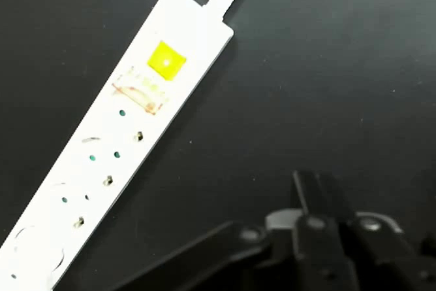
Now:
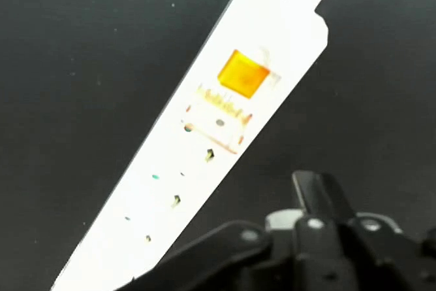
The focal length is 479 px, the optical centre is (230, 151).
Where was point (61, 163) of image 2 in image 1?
[39, 147]
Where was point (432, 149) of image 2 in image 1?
[358, 139]
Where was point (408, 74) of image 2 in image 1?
[335, 72]
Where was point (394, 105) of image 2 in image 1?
[325, 98]
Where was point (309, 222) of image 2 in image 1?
on the gripper
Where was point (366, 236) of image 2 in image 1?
on the gripper
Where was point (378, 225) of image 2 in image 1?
on the gripper
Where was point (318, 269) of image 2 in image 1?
on the gripper
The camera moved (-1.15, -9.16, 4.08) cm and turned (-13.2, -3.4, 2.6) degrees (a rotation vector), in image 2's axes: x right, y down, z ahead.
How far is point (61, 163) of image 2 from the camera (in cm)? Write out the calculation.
Match in image 1: (39, 147)
Lens distortion: small
Corrected for the turn = (39, 147) rotated by (13.2, 3.4, -2.6) degrees = (64, 44)
Parallax in y = 44 - 163 = -119 px
Pixels from centre = 44 - 151 = -107 px
Depth = (focal length × move down - pixels from centre × move ahead) / parallax = (479 × (-9.16) - (-107) × 4.08) / (-119) = (-4387.64 - (-436.56)) / (-119) = -3951.08 / (-119) = 33.2 cm
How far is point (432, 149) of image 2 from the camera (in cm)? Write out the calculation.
Match in image 1: (358, 139)
Lens distortion: small
Corrected for the turn = (358, 139) rotated by (13.2, 3.4, -2.6) degrees = (391, 18)
Parallax in y = 18 - 149 = -131 px
Pixels from centre = 18 - 151 = -133 px
Depth = (focal length × move down - pixels from centre × move ahead) / parallax = (479 × (-9.16) - (-133) × 4.08) / (-131) = (-4387.64 - (-542.64)) / (-131) = -3845 / (-131) = 29.4 cm
